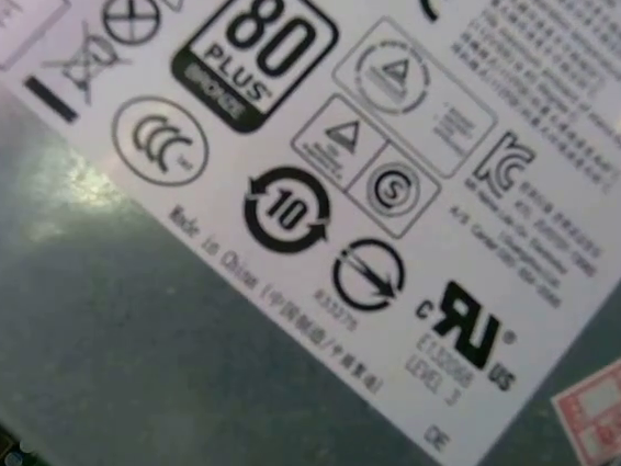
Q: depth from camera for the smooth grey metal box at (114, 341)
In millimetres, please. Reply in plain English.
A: The range from the camera to the smooth grey metal box at (114, 341) is 32 millimetres.
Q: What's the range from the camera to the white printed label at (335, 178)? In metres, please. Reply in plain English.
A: Along the camera's viewing axis, the white printed label at (335, 178) is 0.03 metres out.
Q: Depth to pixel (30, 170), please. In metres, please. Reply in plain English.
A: Relative to the camera, pixel (30, 170) sits at a depth of 0.03 metres.
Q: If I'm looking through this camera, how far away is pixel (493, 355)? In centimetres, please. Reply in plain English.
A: Pixel (493, 355) is at a depth of 4 centimetres.
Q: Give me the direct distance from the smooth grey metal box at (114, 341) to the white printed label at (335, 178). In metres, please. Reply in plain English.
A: The distance of the smooth grey metal box at (114, 341) from the white printed label at (335, 178) is about 0.02 metres.
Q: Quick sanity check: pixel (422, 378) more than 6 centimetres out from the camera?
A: No.
